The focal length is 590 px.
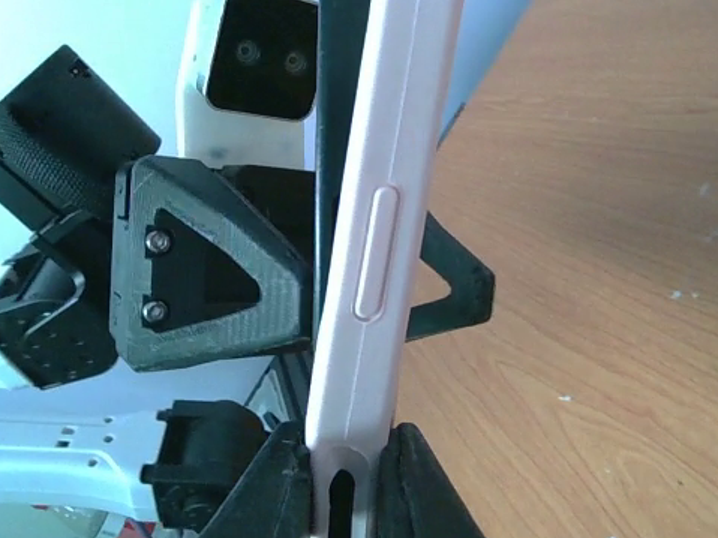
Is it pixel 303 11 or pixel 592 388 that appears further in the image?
pixel 592 388

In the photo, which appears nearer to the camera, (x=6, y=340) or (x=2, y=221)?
(x=6, y=340)

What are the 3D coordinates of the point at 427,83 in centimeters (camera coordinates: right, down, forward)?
(0.9, -2.4, 7.5)

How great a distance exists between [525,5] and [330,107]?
70.4 cm

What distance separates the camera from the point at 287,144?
216mm

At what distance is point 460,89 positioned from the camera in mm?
708

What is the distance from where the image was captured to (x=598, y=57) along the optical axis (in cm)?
46.6

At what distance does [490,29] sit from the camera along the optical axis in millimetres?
694

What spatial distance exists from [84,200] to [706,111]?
0.345 m

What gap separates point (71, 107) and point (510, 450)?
29.9 centimetres

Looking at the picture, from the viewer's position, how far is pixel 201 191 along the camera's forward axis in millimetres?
163

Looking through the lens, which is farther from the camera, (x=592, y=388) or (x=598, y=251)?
(x=598, y=251)

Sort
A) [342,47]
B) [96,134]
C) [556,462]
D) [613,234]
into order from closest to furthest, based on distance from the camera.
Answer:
[342,47]
[96,134]
[556,462]
[613,234]

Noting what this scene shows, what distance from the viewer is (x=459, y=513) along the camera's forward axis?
0.065 metres

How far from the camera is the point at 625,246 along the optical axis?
354 millimetres

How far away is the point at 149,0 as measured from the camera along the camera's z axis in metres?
0.581

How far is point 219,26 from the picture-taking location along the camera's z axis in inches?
7.25

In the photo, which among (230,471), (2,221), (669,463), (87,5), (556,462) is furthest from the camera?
(2,221)

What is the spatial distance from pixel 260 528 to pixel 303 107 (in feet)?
0.568

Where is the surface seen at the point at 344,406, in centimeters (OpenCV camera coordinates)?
(-0.2, 1.9, 8.1)

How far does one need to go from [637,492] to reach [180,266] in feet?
0.776

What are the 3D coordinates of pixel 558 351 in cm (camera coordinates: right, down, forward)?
(12.1, 5.0, 36.2)

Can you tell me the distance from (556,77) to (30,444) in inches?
19.45
